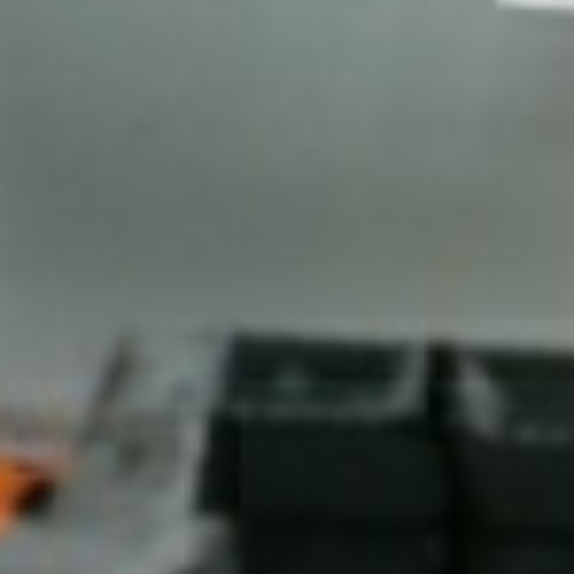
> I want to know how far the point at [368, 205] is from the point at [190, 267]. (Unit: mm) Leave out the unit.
32
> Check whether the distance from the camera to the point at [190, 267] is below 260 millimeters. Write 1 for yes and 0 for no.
1
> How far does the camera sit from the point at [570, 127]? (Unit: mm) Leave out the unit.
178
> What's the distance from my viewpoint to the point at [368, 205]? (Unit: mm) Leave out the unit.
187
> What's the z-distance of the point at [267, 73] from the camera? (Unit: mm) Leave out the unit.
180
